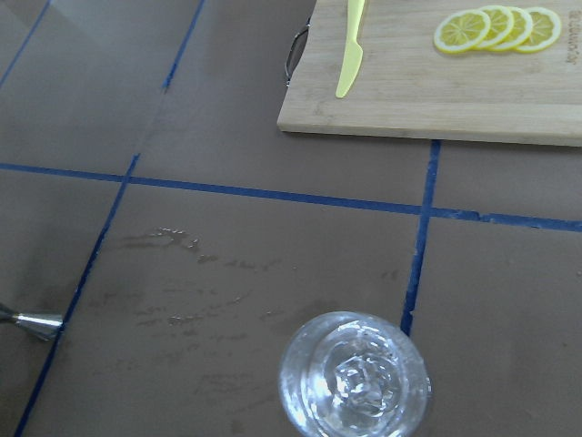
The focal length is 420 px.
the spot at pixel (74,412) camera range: 47 cm.
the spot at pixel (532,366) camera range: 34 cm.
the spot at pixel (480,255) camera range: 39 cm.
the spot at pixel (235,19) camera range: 64 cm.
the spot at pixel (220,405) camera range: 42 cm.
